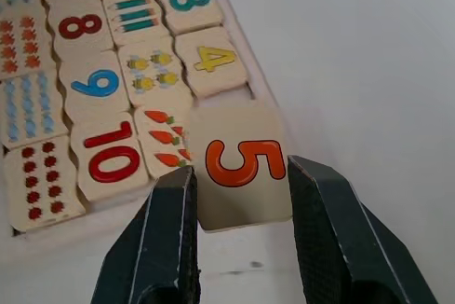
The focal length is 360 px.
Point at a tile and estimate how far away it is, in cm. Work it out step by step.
Pixel: (40, 171)
Endpoints: (7, 192), (75, 175)
Size in the image = √((75 - 7)² + (192 - 175)²) = 70 px
Actual size ≈ 2.8 cm
Distance from the camera = focal length × actual size / size in the image = 360 × 2.8 / 70 = 14.4 cm
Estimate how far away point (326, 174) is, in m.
0.082
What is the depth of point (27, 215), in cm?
14.3
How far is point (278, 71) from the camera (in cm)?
17.8
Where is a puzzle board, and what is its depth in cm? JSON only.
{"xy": [106, 45], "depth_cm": 17.7}
